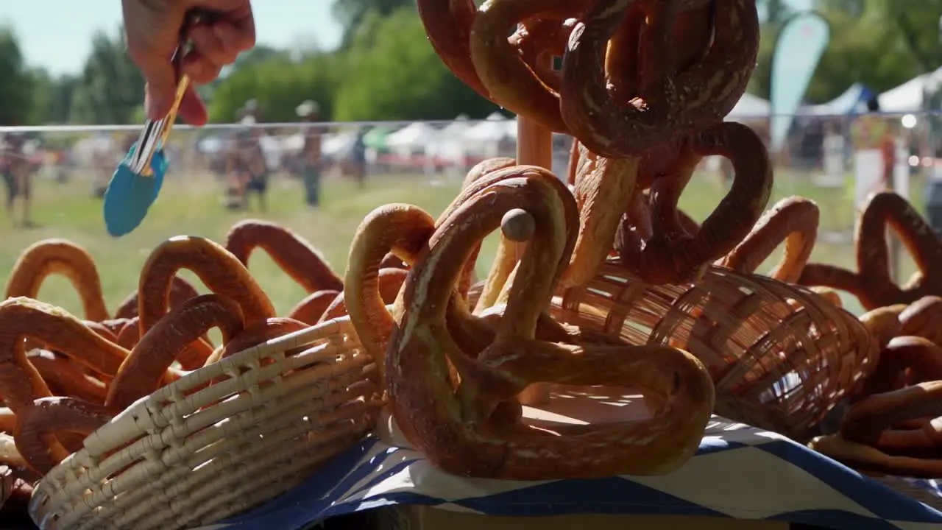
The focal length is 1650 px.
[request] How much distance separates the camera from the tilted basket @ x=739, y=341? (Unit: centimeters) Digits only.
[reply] 158.0
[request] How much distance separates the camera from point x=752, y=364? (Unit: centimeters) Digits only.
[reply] 157.0
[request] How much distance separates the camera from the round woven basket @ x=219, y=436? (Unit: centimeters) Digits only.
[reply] 144.1
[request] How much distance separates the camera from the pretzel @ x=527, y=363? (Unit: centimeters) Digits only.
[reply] 137.3
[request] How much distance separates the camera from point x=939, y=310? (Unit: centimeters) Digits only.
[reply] 181.3
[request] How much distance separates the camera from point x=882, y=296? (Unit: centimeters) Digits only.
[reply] 195.2
